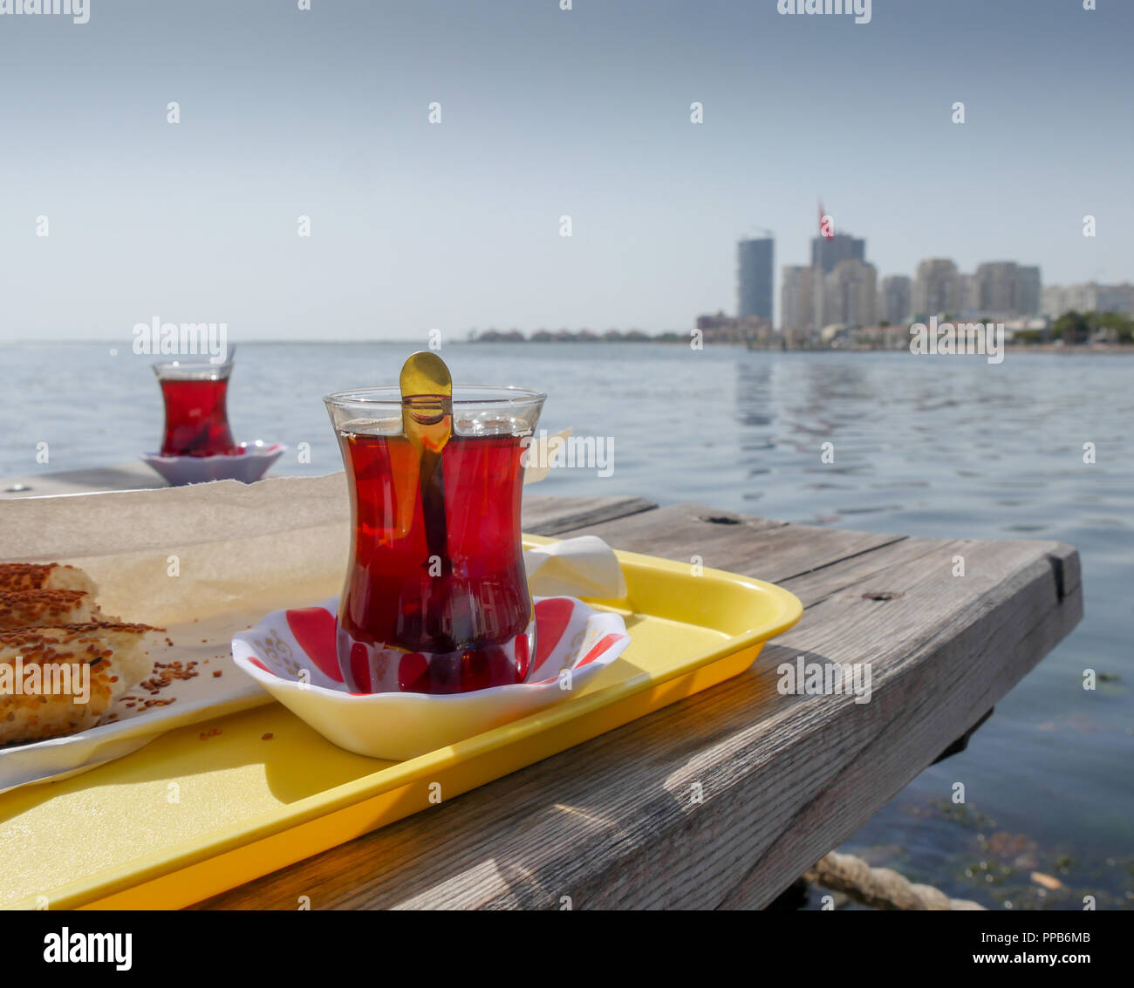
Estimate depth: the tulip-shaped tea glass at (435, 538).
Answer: 39.4 cm.
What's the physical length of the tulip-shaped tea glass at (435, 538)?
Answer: Roughly 9.3 cm at its longest.
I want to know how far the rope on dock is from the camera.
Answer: It's roughly 83.6 cm from the lens.
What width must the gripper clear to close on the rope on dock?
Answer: Something like 2.4 cm.
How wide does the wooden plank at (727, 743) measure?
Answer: Maybe 11.5 cm.
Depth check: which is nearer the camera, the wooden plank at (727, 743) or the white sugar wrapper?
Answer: The wooden plank is the nearer one.
